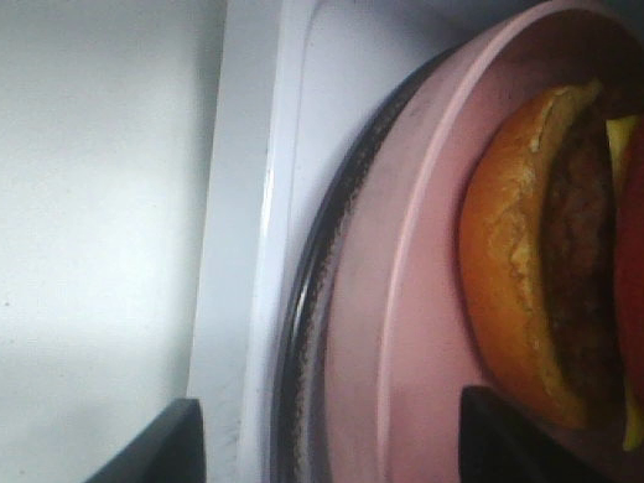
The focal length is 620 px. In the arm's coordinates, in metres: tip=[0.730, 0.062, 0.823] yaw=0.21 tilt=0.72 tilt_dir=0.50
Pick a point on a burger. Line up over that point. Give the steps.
Burger: at (585, 247)
Going straight down, the gripper lands at: (224, 384)
Gap right in the picture: about 0.075 m
Gap up in the picture: about 0.033 m
Picture right, in the arm's axes = (cos(yaw), sin(yaw)) = (cos(0.21), sin(0.21)) = (0.978, 0.208)
Picture up, in the arm's axes = (-sin(yaw), cos(yaw)) = (-0.208, 0.978)
Move = gap right * picture right + gap up * picture up = 0.075 * (0.978, 0.208) + 0.033 * (-0.208, 0.978) = (0.066, 0.048) m
Goal = tip + move = (0.730, 0.062) + (0.066, 0.048) = (0.796, 0.110) m
Length of the move = sqrt(0.066^2 + 0.048^2) = 0.082 m
Lined up to begin with (within 0.02 m)? 0.082 >= 0.02, so no
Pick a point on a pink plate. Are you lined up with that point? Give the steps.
Pink plate: at (413, 370)
Going straight down, the gripper lands at: (224, 384)
Gap right in the picture: about 0.053 m
Gap up in the picture: about -0.004 m
Picture right, in the arm's axes = (cos(yaw), sin(yaw)) = (cos(0.21), sin(0.21)) = (0.978, 0.208)
Picture up, in the arm's axes = (-sin(yaw), cos(yaw)) = (-0.208, 0.978)
Move = gap right * picture right + gap up * picture up = 0.053 * (0.978, 0.208) + (-0.004) * (-0.208, 0.978) = (0.053, 0.007) m
Goal = tip + move = (0.730, 0.062) + (0.053, 0.007) = (0.783, 0.069) m
Length of the move = sqrt(0.053^2 + 0.007^2) = 0.053 m
Lined up (within 0.02 m)? 0.053 >= 0.02, so no
